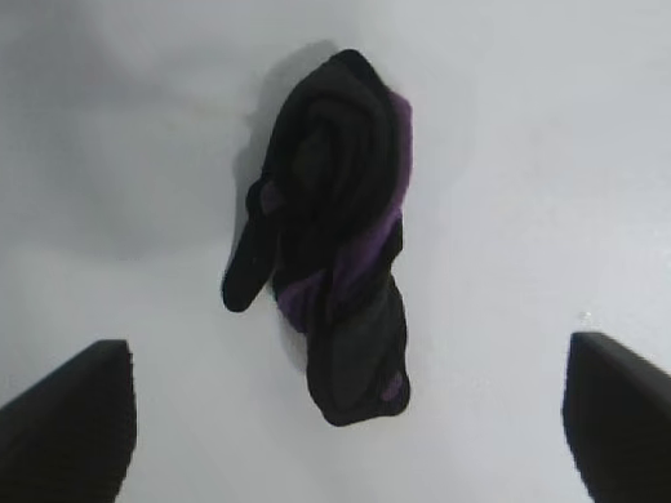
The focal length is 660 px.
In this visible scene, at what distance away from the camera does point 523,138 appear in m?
0.224

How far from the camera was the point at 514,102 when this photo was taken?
22.2cm

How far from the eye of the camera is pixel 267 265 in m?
0.238

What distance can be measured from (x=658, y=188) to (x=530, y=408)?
0.287 feet

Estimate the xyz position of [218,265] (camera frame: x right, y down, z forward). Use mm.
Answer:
(-42, 5, 240)

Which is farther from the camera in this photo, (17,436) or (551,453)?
(551,453)

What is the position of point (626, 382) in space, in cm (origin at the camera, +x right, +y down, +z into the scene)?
(4.3, 1.9, 10.0)

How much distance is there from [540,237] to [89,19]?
173mm

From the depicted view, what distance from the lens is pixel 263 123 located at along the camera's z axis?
230 mm

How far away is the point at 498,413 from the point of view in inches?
9.44

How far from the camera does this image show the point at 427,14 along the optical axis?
21.9cm

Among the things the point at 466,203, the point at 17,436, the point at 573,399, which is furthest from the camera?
the point at 466,203

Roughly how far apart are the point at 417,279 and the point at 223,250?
0.070 m

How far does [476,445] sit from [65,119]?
187 mm

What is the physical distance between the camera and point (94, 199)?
23.9 cm

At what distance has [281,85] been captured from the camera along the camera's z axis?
22.7 cm

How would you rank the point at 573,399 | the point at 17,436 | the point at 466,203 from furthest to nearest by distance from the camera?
the point at 466,203
the point at 573,399
the point at 17,436

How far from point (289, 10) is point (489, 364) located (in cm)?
14.2

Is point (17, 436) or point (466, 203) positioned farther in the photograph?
point (466, 203)

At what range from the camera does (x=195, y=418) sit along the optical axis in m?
0.250

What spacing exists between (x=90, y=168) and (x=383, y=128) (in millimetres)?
108

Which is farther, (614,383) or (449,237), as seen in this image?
(449,237)

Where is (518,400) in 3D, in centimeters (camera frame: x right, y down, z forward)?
(6.5, 5.3, 23.8)
